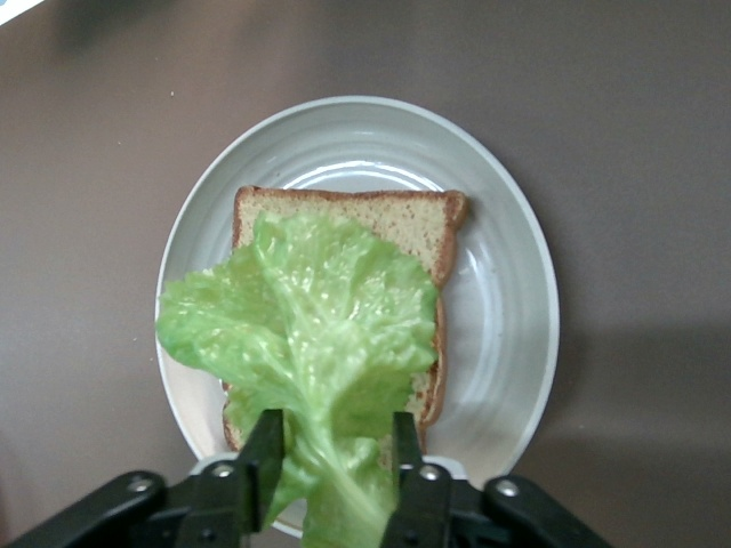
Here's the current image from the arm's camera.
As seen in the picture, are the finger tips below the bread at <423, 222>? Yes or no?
Yes.
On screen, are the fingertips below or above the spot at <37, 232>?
The fingertips appear below the spot at <37, 232> in the picture.
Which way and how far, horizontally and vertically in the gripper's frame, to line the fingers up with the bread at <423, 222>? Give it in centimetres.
Move 3.4cm to the right and 7.9cm up.
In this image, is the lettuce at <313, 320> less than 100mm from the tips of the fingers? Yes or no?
Yes
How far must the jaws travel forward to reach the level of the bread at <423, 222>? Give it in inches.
1.1in in the pointing direction.
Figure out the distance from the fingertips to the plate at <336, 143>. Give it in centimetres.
Estimated at 13.2cm.
